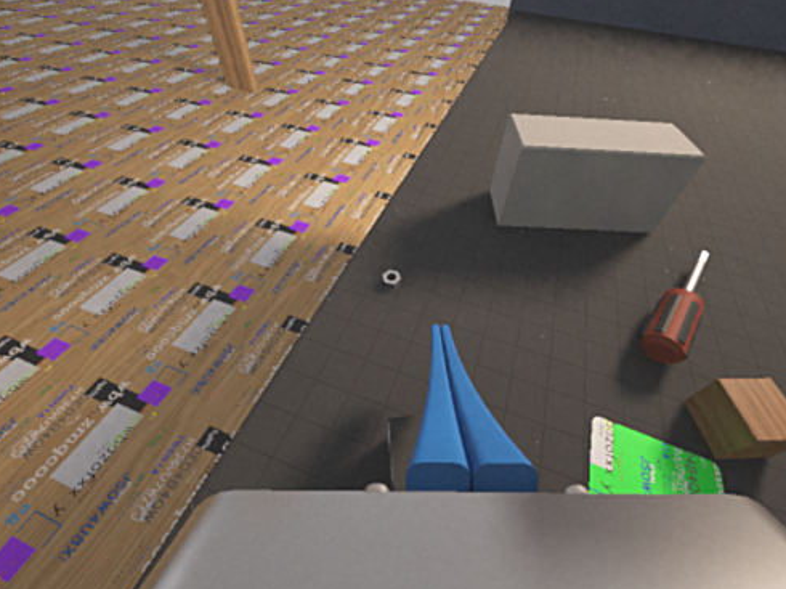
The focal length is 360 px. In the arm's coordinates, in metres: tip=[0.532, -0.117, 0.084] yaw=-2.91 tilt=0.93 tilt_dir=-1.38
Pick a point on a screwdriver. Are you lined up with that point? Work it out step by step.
Screwdriver: at (674, 320)
Spot straight below the gripper: (434, 363)
Offset right in the image ≈ 0.125 m
Offset up in the image ≈ 0.020 m
Image right, in the arm's axes = (cos(yaw), sin(yaw)) = (cos(-2.91), sin(-2.91)) = (-0.973, -0.230)
Image up, in the arm's axes = (-sin(yaw), cos(yaw)) = (0.230, -0.973)
Move = offset right · image right + offset up · image up = 0.125 · (-0.973, -0.230) + 0.020 · (0.230, -0.973) = (-0.117, -0.048) m
Goal = tip + move = (0.532, -0.117) + (-0.117, -0.048) = (0.415, -0.165) m
Distance to move = √((-0.117)² + (-0.048)²) = 0.126 m
Lined up (within 0.02 m)? 0.126 ≥ 0.02, so no
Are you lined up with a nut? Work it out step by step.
Nut: at (392, 283)
Spot straight below the gripper: (434, 363)
Offset right in the image ≈ -0.025 m
Offset up in the image ≈ 0.047 m
Image right, in the arm's axes = (cos(yaw), sin(yaw)) = (cos(-2.91), sin(-2.91)) = (-0.973, -0.230)
Image up, in the arm's axes = (-sin(yaw), cos(yaw)) = (0.230, -0.973)
Move = offset right · image right + offset up · image up = -0.025 · (-0.973, -0.230) + 0.047 · (0.230, -0.973) = (0.035, -0.040) m
Goal = tip + move = (0.532, -0.117) + (0.035, -0.040) = (0.567, -0.157) m
Distance to move = √(0.035² + (-0.040)²) = 0.053 m
Lined up (within 0.02 m)? 0.053 ≥ 0.02, so no
